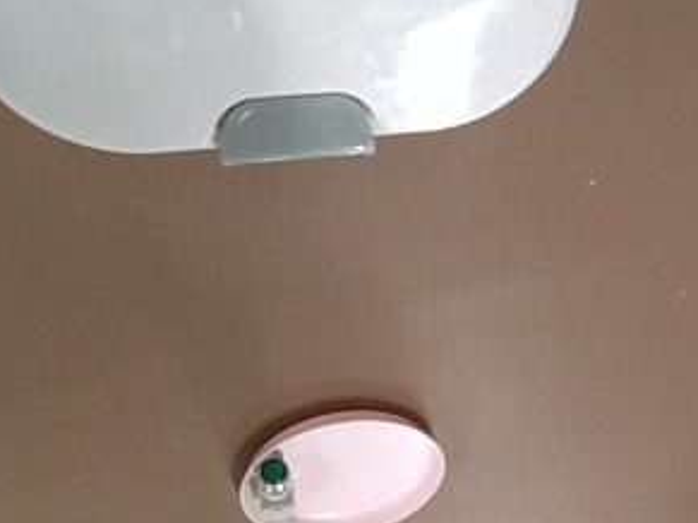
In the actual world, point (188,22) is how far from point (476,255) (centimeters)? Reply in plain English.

Around 35.5 cm, point to point.

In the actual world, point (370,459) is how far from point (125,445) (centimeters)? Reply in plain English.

Around 20.1 cm, point to point.

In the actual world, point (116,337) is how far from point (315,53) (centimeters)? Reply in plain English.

Around 35.7 cm, point to point.

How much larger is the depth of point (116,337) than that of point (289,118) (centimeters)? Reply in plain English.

Approximately 28.2 cm.

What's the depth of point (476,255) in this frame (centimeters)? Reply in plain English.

I'd estimate 67.1 cm.

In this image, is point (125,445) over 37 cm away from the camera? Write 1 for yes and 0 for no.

1

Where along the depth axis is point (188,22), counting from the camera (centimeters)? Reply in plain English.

The camera is 36.0 cm from point (188,22).

